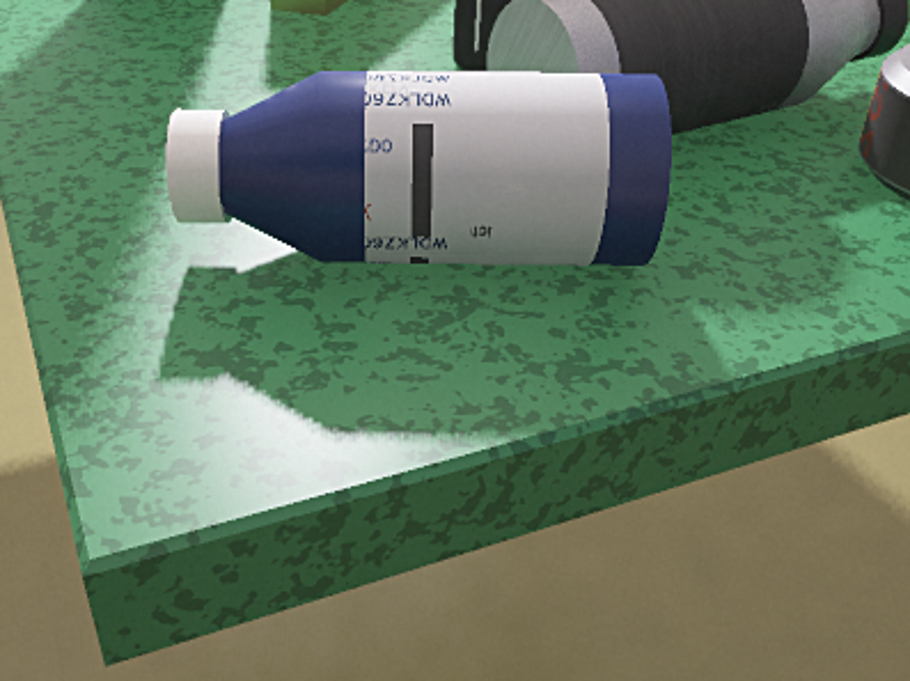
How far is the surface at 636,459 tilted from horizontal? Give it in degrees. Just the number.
90
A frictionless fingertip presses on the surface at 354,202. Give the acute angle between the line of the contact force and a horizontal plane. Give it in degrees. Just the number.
5
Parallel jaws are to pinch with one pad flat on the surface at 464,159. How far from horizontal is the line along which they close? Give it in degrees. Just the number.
30
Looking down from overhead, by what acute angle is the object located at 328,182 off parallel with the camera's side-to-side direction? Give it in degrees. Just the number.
2
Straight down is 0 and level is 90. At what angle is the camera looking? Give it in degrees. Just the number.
56
